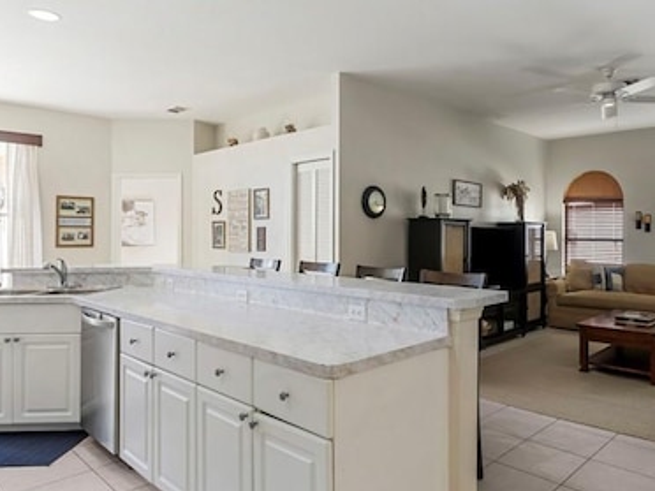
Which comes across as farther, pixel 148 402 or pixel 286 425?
pixel 148 402

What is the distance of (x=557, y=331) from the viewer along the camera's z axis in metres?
6.42

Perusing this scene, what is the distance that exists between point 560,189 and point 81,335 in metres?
6.76

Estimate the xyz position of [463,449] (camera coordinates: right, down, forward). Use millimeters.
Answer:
(584, 858, 2144)

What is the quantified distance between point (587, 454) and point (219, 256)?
475 centimetres

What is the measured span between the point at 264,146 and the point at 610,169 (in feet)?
16.5

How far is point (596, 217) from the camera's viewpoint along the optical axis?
7347 mm

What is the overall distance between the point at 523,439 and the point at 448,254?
2.30m

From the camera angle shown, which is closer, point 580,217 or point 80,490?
point 80,490

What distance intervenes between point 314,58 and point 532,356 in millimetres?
3680

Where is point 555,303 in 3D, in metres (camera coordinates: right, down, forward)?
(3.07, 0.78, 6.57)

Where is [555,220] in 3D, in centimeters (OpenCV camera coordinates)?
(359, -39, 765)

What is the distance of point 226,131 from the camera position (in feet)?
23.0

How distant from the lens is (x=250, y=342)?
2064mm

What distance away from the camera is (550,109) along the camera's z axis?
5.82 m

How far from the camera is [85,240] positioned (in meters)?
6.81

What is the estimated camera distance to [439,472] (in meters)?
2.07

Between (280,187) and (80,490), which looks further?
(280,187)

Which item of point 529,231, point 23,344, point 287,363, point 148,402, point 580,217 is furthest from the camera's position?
point 580,217

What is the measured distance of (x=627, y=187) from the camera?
691 centimetres

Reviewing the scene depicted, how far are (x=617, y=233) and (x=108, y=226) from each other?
23.2 feet

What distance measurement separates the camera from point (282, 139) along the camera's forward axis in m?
5.51

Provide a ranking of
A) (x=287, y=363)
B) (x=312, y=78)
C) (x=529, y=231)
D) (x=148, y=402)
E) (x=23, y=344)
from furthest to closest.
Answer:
(x=529, y=231) > (x=312, y=78) > (x=23, y=344) > (x=148, y=402) > (x=287, y=363)
